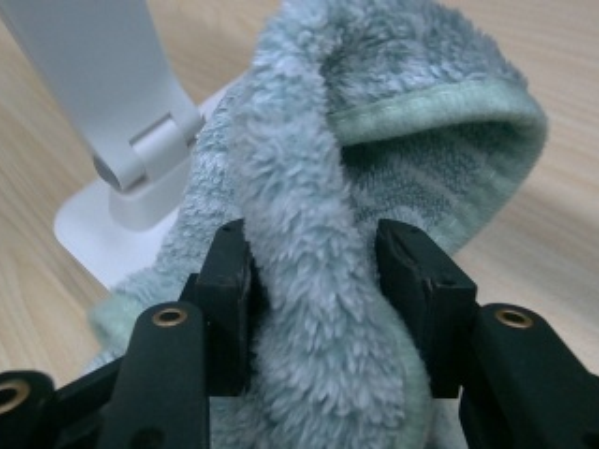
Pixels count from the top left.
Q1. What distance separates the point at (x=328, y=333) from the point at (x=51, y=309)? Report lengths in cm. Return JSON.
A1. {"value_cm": 12.2}

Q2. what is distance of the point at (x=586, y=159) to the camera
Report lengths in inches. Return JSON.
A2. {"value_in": 7.2}

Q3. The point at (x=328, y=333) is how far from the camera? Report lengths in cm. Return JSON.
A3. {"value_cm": 7.1}

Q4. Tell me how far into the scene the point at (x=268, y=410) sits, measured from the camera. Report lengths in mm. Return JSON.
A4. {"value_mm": 73}

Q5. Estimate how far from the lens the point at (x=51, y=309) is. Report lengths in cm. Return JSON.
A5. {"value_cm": 14.5}

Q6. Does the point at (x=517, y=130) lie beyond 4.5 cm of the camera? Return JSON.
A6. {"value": true}

